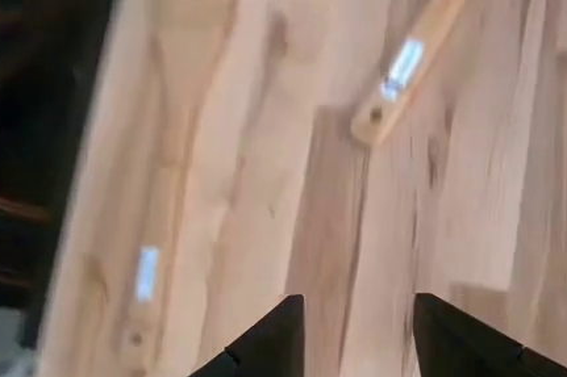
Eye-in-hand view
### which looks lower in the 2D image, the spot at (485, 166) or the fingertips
The fingertips

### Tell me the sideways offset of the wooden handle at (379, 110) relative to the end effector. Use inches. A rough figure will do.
Right by 1 in

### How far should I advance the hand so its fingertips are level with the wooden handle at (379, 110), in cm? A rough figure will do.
18 cm

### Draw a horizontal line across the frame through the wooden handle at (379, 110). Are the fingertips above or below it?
Below

